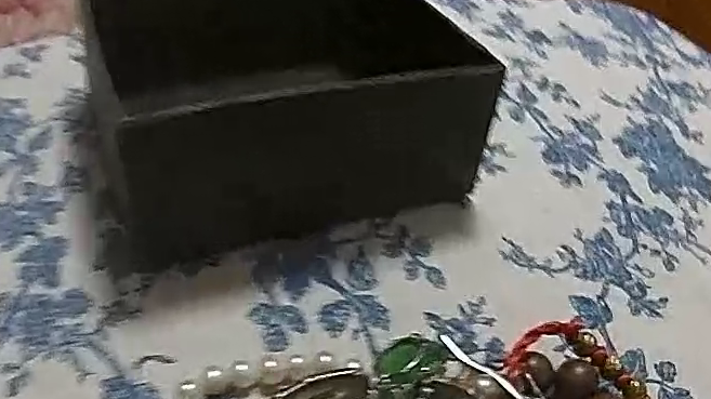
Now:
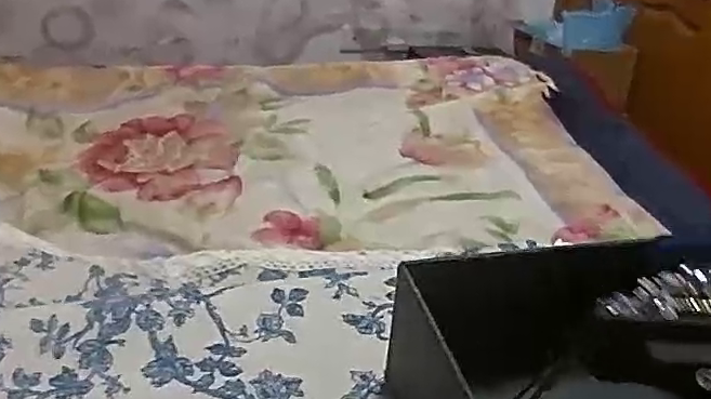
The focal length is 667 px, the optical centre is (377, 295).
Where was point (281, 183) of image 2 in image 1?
hidden
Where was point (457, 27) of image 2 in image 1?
out of view
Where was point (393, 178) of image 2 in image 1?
hidden
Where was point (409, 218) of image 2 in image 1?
hidden
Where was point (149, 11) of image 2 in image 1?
out of view
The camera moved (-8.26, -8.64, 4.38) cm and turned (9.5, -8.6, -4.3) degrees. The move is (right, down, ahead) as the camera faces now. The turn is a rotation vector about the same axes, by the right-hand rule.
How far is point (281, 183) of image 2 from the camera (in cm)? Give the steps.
In image 1: hidden, so can't triangulate
Estimated depth ~ 93.3 cm
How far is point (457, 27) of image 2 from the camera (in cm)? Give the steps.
In image 1: out of view, so can't triangulate
Estimated depth ~ 205.3 cm
